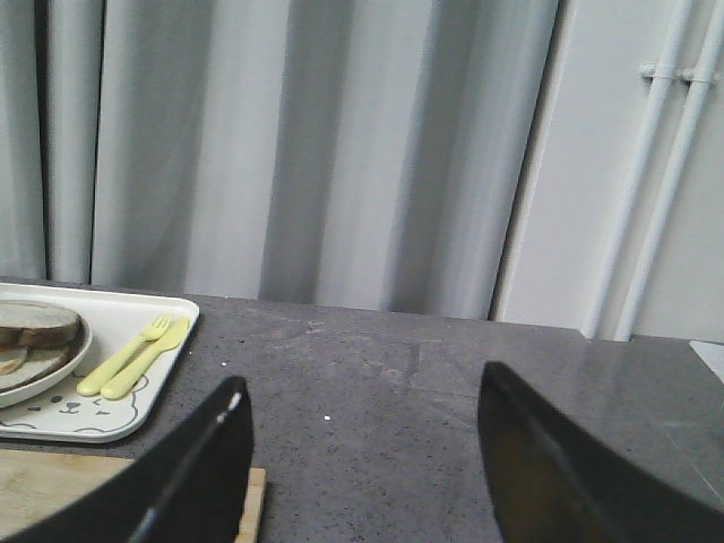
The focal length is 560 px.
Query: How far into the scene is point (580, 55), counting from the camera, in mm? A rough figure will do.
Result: about 663 millimetres
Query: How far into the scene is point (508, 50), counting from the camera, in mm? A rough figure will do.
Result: about 678 millimetres
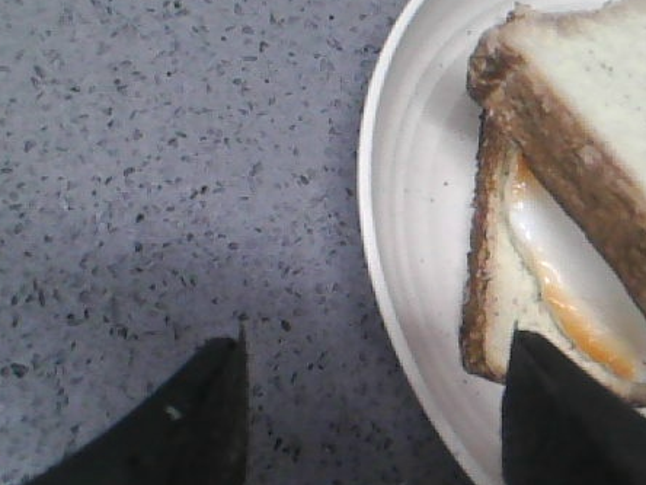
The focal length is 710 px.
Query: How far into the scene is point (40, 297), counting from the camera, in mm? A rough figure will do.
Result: about 173 millimetres
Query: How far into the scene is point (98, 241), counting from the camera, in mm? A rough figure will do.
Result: about 179 millimetres
